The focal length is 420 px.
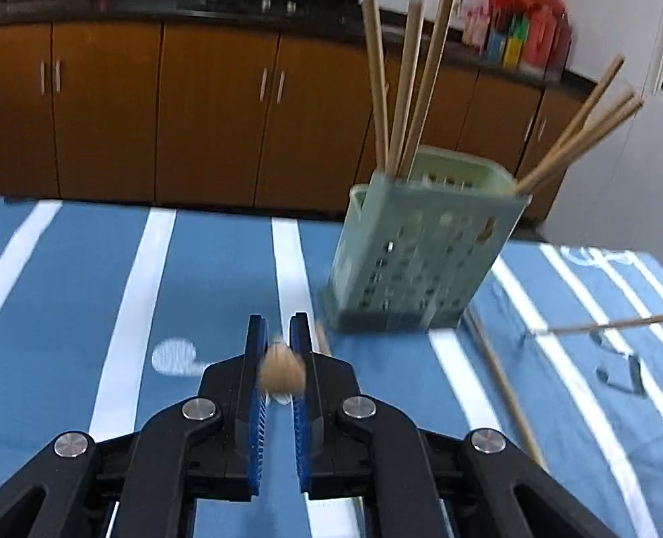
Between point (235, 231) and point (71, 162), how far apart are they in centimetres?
121.7

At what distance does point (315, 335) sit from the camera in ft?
1.11

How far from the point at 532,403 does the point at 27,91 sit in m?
1.55

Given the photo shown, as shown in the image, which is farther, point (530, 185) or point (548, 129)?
point (548, 129)

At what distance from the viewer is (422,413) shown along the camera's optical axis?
297 millimetres

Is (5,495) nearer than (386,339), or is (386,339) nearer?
(5,495)

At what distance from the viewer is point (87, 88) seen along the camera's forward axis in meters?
1.10

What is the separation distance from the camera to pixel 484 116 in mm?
1575

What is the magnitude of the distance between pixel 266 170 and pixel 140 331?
4.191 feet

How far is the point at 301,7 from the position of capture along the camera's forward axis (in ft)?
4.46

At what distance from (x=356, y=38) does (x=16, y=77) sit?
1.19 meters

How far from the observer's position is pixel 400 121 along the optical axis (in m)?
0.22

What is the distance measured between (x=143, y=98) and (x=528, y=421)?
136.6cm

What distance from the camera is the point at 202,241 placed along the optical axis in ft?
1.29

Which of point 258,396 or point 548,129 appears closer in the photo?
point 258,396

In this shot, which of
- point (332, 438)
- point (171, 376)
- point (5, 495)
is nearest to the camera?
point (5, 495)

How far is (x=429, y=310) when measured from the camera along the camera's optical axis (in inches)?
14.07

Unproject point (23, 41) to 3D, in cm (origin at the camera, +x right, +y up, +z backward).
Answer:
(-98.5, 72.2, -91.7)

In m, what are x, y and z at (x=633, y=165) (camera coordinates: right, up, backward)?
(1.417, 0.417, -1.508)

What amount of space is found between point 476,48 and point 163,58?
1551mm

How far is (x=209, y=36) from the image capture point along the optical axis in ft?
3.69

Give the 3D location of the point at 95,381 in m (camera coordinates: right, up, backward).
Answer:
(-0.158, -0.082, -0.245)

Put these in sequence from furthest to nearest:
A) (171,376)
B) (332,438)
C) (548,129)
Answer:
(548,129), (171,376), (332,438)
